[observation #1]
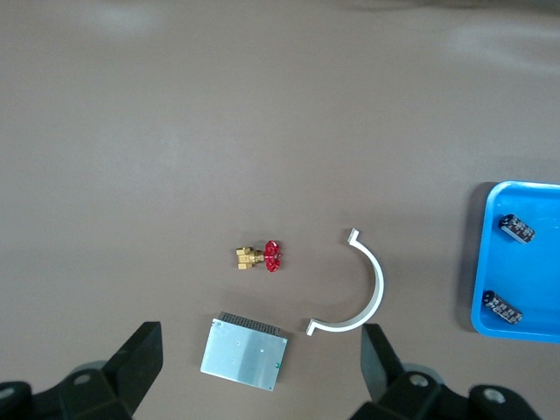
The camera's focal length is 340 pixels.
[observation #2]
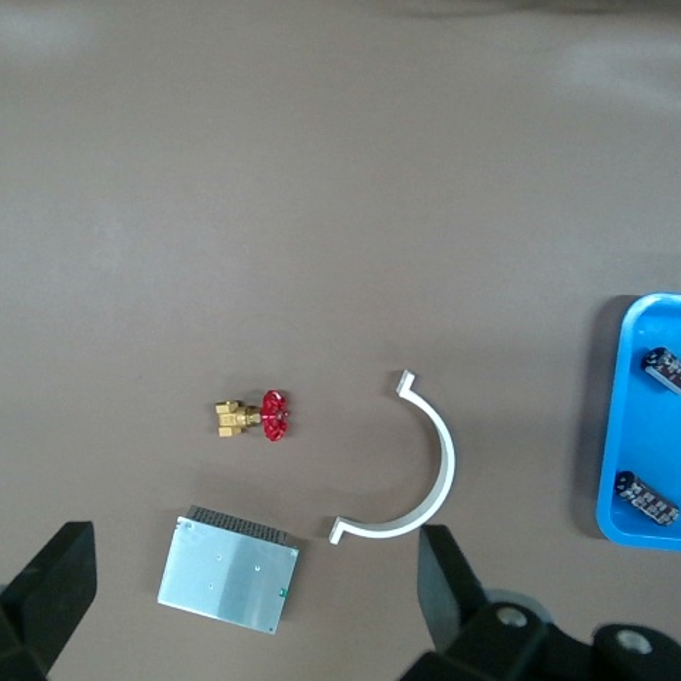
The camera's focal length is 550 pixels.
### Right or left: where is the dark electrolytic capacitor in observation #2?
right

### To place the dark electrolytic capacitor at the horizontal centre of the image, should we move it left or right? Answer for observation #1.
left

